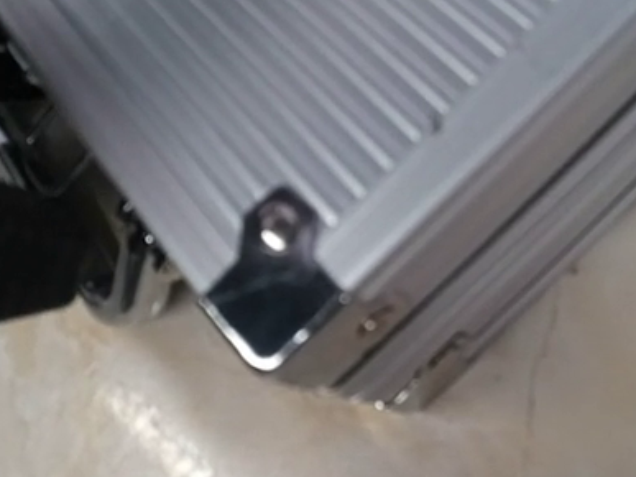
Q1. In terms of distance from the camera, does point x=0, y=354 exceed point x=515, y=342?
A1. yes

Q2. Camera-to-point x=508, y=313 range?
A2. ~146 millimeters

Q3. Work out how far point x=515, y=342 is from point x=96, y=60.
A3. ~90 millimeters

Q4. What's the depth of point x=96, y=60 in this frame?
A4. ~126 millimeters

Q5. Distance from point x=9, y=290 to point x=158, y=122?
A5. ~41 millimeters

